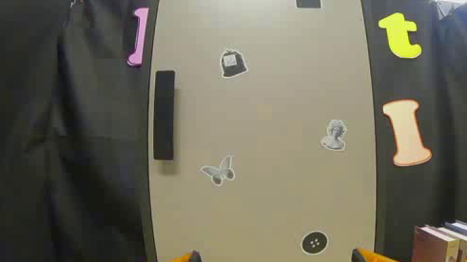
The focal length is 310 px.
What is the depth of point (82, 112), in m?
1.102
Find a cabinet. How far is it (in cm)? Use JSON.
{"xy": [262, 131], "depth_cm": 44.5}
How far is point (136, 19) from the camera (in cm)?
120.3
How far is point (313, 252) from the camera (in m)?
0.430
